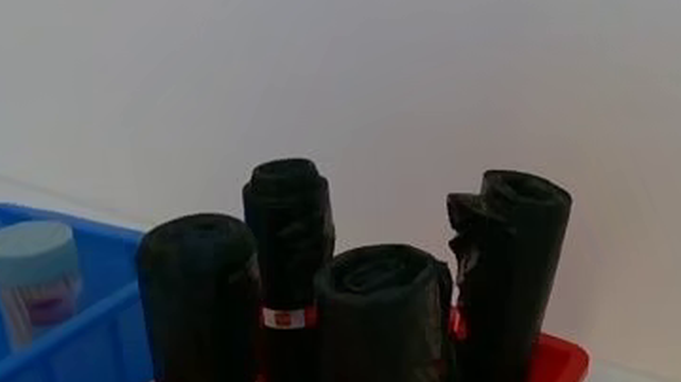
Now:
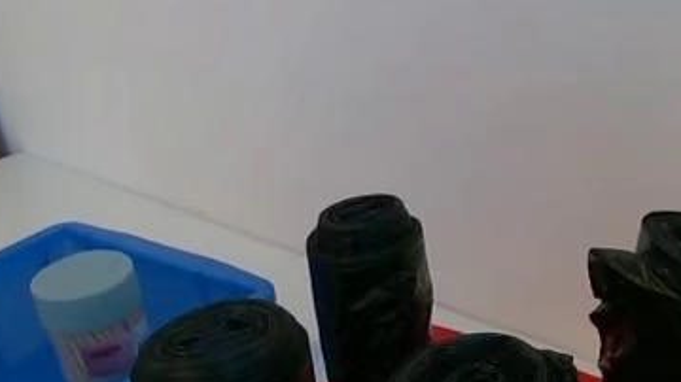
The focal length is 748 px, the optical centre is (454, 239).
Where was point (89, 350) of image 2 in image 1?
[33, 301]
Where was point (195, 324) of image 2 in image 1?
[177, 226]
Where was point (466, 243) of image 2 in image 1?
[354, 224]
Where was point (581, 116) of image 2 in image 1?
[446, 118]
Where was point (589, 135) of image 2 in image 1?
[452, 132]
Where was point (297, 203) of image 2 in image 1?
[199, 194]
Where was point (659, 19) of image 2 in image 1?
[502, 46]
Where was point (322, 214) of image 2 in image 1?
[255, 170]
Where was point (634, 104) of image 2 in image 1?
[485, 109]
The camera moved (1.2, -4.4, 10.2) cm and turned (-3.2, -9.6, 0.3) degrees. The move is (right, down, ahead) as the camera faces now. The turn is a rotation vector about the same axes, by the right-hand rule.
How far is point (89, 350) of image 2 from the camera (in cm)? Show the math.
Match in image 1: (33, 301)
Lens distortion: small
Corrected for the turn = (33, 301) rotated by (3.2, 9.6, -0.3) degrees = (186, 258)
Shift in x = 186 - 89 = 97 px
Pixels from centre = 186 - 454 = -268 px
Depth = (focal length × move right - pixels from centre × move ahead) / shift = (748 × 1.2 - (-268) × 10.2) / 97 = (897.6 - (-2733.6)) / 97 = 3631.2 / 97 = 37.4 cm
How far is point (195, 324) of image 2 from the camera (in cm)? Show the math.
Match in image 1: (177, 226)
Lens distortion: small
Corrected for the turn = (177, 226) rotated by (3.2, 9.6, -0.3) degrees = (312, 187)
Shift in y = 187 - 324 = -137 px
Pixels from centre = 187 - 239 = -52 px
Depth = (focal length × move down - pixels from centre × move ahead) / shift = (748 × (-4.4) - (-52) × 10.2) / (-137) = (-3291.2 - (-530.4)) / (-137) = -2760.8 / (-137) = 20.2 cm
